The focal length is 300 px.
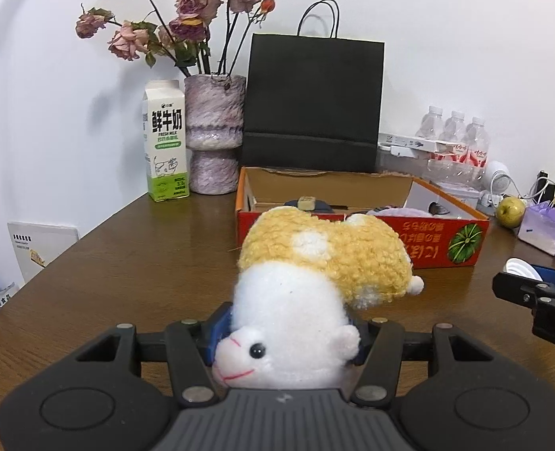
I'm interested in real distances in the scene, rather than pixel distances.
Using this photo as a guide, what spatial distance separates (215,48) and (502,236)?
0.721 meters

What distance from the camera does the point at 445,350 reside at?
7.4 cm

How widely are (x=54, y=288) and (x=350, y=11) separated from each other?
2.397 ft

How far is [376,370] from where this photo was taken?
0.224 ft

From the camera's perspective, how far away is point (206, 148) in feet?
1.751

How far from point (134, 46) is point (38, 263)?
90.1 centimetres

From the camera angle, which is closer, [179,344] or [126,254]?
[179,344]

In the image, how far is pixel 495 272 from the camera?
329 millimetres

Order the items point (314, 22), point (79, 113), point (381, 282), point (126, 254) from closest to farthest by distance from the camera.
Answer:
point (381, 282)
point (126, 254)
point (314, 22)
point (79, 113)

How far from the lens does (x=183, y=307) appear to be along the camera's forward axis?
25.8 centimetres

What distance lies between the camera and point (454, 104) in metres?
0.570

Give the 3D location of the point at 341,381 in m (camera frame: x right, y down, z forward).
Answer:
(0.023, 0.057, 0.096)

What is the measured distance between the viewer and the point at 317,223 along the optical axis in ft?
0.503

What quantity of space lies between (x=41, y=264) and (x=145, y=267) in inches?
34.77

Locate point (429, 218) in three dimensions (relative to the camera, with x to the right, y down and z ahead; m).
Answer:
(0.173, -0.009, 0.306)

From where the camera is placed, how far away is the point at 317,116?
0.517 m

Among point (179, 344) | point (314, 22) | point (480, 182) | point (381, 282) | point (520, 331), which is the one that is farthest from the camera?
point (480, 182)

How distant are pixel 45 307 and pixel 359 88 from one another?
0.574 metres

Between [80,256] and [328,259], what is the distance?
34.5cm

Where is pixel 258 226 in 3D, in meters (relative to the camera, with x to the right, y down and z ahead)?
(-0.010, 0.000, 0.153)

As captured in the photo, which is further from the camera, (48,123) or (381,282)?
(48,123)

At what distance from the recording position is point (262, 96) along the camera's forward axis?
0.513 m

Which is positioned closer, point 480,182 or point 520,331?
point 520,331
